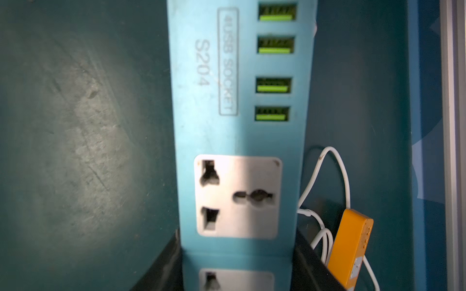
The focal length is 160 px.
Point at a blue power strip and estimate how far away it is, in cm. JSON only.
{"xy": [241, 44], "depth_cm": 6.2}
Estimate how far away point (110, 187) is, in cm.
19.9
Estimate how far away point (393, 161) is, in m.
0.362
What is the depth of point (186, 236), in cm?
7.3
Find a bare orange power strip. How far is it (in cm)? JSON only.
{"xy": [352, 239], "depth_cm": 27.3}
